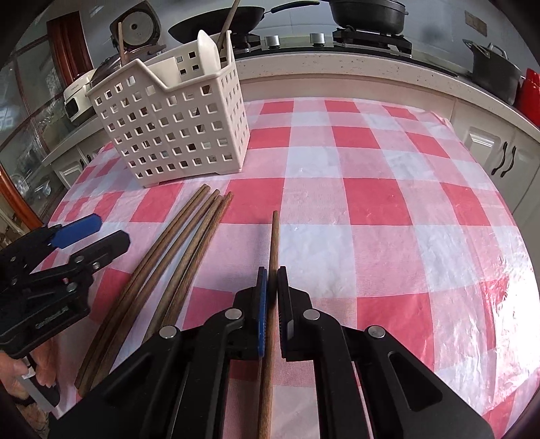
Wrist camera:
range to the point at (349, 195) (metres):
0.175
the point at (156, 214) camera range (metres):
0.197
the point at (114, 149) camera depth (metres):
0.385
